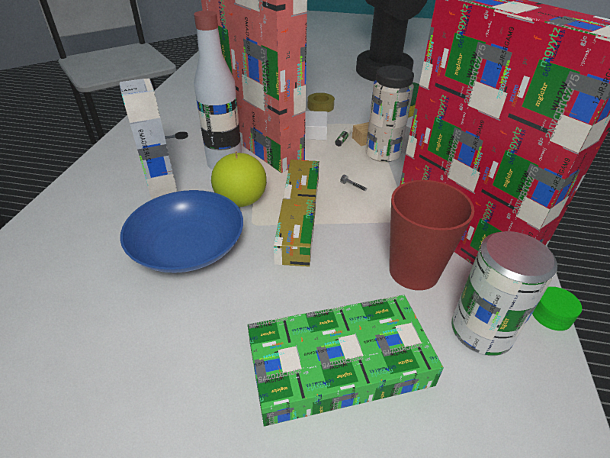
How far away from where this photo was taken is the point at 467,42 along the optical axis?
42.8 centimetres

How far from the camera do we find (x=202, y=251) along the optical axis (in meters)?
0.549

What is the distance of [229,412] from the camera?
1.298 ft

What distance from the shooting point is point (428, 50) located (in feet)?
1.535

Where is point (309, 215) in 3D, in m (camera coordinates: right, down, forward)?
(0.007, -0.018, 0.558)

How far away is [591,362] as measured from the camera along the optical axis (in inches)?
52.90

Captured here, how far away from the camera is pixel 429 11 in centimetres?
135.7

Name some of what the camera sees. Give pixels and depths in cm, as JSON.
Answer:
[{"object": "can", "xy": [502, 291], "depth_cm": 38.1}, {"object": "bolt", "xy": [346, 179], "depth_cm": 66.5}, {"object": "box", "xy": [297, 214], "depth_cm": 55.9}]

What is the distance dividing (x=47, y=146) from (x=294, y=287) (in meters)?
2.309

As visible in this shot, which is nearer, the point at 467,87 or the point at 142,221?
the point at 467,87

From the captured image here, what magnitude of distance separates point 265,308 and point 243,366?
2.98 inches

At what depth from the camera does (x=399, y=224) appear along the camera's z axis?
1.487ft

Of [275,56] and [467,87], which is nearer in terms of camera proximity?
[467,87]

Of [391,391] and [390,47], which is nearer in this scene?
[391,391]

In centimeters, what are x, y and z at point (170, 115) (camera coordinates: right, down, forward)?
(-26.8, -22.5, 84.1)

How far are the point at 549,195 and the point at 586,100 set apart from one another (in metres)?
0.097

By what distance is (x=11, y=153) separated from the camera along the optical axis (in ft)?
7.324

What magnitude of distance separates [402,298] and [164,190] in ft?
1.224
